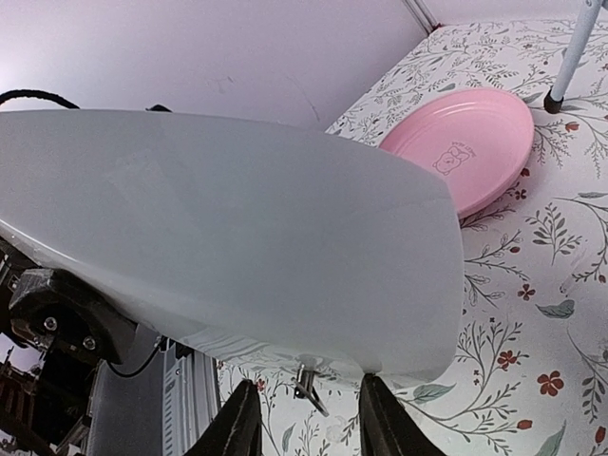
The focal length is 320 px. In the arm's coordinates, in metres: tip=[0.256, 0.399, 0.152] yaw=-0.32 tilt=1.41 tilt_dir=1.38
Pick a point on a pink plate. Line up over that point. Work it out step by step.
Pink plate: at (471, 137)
Spot straight below the gripper: (453, 443)
Error right in the picture ≈ 0.130 m
Error up in the picture ≈ 0.262 m
Picture right, in the arm's axes = (cos(yaw), sin(yaw)) = (cos(-0.32), sin(-0.32)) = (0.949, -0.315)
Picture up, in the arm's axes = (-sin(yaw), cos(yaw)) = (0.315, 0.949)
Move = error right × picture right + error up × picture up = 0.130 × (0.949, -0.315) + 0.262 × (0.315, 0.949) = (0.206, 0.208) m
Goal = tip + move = (0.256, 0.399) + (0.206, 0.208) = (0.462, 0.607) m
Distance to move = √(0.206² + 0.208²) = 0.293 m
Already lined up (within 0.02 m)? 0.293 ≥ 0.02, so no
